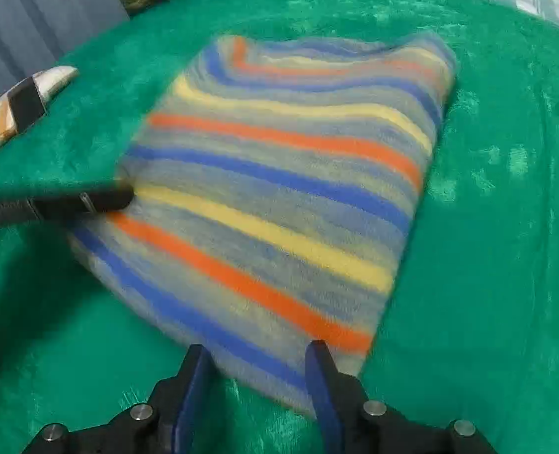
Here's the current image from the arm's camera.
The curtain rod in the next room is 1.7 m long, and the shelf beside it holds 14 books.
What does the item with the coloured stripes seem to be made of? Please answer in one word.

Fabric

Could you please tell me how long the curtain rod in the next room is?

1.7 m long

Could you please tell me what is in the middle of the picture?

It is a piece of striped cloth.

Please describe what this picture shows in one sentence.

A grey cloth with blue, orange and yellow stripes lies on a green surface, with dark gripper fingers at the bottom edge and another dark tool reaching in from the left.

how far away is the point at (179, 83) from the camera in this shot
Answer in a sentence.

The depth of the point at (179, 83) is 8.3 in.

